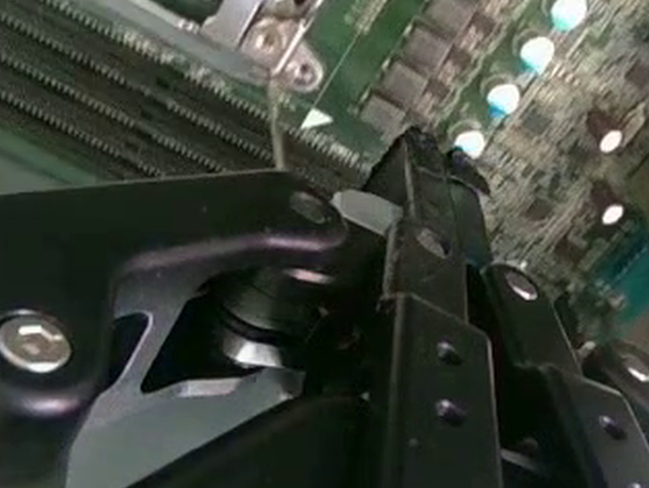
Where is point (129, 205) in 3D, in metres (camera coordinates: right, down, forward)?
(-0.022, -0.004, 0.093)

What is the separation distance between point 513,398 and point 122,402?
0.155 ft

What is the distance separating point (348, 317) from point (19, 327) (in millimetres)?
50

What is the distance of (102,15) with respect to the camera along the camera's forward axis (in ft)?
0.668

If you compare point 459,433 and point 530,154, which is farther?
point 530,154

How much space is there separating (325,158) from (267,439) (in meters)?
0.149

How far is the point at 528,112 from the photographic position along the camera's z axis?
21.1cm

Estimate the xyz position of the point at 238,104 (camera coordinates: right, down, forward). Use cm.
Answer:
(-2.2, -3.6, 21.4)

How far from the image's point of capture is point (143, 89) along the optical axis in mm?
212

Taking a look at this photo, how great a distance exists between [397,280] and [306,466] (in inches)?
1.37

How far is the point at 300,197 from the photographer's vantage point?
111 mm

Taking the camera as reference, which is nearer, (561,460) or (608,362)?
(561,460)

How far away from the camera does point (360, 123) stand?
0.215 meters

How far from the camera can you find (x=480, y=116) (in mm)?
212

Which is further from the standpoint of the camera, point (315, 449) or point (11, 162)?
point (11, 162)

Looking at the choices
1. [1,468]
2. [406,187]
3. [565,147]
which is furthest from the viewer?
[565,147]

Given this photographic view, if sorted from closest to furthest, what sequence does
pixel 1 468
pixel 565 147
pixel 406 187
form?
pixel 1 468, pixel 406 187, pixel 565 147

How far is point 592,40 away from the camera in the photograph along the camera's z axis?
199 millimetres

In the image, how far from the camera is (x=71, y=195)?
9.0cm

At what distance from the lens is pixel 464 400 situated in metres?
0.085

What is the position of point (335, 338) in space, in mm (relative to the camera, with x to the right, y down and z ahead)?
(2, 13, 112)

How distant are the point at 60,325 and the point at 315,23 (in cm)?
14.3

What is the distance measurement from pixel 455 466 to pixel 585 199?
164 mm
